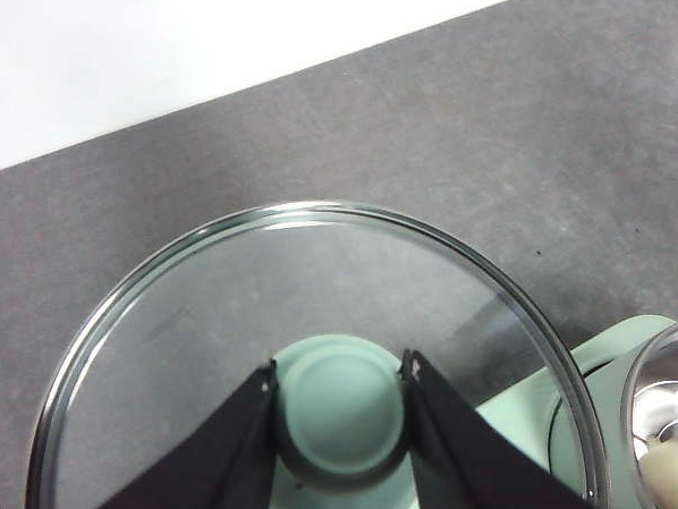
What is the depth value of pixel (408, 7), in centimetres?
54.6 cm
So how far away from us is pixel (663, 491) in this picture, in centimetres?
28.0 cm
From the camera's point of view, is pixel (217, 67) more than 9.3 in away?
yes
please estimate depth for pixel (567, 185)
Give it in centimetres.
50.3 cm
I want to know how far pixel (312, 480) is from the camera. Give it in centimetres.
10.1 cm
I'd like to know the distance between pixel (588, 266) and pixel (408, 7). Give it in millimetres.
323 mm
